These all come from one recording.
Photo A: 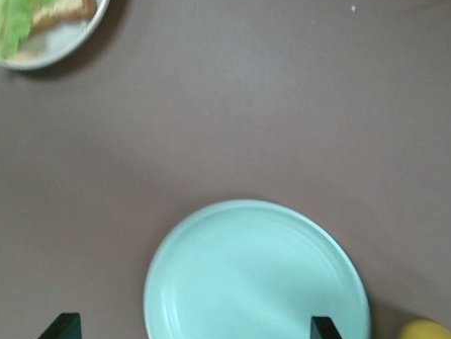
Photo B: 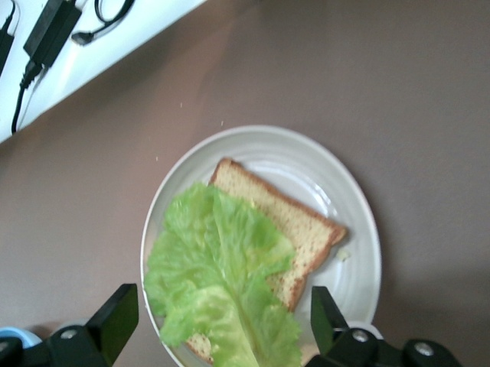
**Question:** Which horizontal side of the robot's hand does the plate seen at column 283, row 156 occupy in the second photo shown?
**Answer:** right

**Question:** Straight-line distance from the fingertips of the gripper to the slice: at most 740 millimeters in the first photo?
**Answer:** yes

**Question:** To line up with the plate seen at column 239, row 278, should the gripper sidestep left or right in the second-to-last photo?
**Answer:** right

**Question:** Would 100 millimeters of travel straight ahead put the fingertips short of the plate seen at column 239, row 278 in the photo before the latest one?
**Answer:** yes

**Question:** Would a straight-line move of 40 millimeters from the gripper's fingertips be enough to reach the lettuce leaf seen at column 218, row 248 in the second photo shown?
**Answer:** no

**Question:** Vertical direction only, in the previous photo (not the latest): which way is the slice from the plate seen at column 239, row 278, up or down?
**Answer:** up

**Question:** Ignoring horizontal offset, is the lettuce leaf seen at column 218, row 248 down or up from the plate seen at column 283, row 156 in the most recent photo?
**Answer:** down

